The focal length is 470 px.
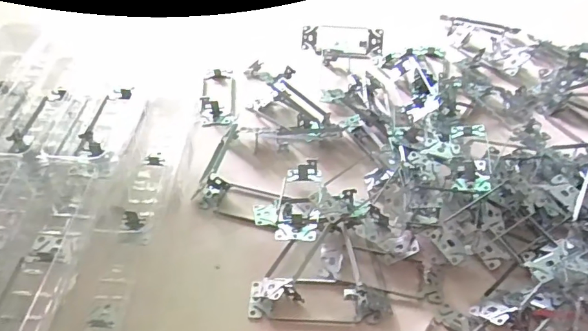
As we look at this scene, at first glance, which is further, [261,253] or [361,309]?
[261,253]

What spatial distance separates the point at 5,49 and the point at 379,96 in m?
0.383

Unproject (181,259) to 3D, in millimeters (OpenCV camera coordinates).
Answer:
(-97, 81, 405)

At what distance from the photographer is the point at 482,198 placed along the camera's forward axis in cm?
41.5

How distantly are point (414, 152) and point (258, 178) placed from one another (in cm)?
15.5

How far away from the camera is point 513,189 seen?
0.409 m

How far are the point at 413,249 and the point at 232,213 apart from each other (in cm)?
17.0

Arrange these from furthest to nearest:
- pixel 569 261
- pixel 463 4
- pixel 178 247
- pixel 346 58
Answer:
pixel 463 4 > pixel 346 58 > pixel 178 247 > pixel 569 261

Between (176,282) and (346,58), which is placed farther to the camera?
(346,58)

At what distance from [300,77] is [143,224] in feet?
0.911

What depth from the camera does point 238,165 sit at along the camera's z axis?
1.581 ft

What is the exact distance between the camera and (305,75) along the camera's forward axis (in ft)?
1.925

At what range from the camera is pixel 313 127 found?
19.77 inches

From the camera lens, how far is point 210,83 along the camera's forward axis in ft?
1.868

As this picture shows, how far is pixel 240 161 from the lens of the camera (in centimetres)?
48.6

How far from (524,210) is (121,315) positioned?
0.343m

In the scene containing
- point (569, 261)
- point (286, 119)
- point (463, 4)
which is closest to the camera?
point (569, 261)

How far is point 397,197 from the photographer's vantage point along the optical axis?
413 millimetres

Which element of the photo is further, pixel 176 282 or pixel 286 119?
pixel 286 119

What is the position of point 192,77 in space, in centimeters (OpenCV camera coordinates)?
(-12.2, -10.7, 57.0)

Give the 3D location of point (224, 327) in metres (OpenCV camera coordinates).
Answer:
(-0.055, 0.127, 0.370)

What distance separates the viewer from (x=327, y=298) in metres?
0.393

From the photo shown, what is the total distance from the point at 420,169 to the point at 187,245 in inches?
8.73
